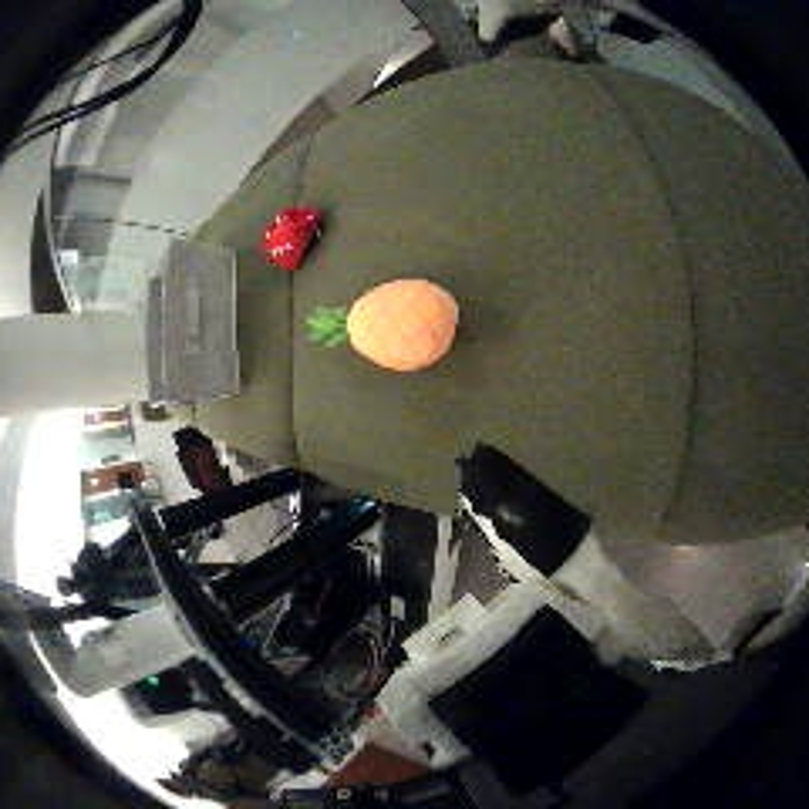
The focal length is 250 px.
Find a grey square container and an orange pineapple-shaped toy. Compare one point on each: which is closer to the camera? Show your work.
Grey square container: pixel (190, 321), depth: about 40.1 cm
Orange pineapple-shaped toy: pixel (402, 325), depth: about 20.2 cm
Depths: 20.2 < 40.1
Closer: orange pineapple-shaped toy
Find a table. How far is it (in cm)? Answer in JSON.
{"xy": [588, 254], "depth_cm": 19.5}
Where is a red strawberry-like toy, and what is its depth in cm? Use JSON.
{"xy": [291, 237], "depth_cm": 31.7}
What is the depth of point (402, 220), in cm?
28.9
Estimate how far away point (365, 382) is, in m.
0.343
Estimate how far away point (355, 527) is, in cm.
41.0
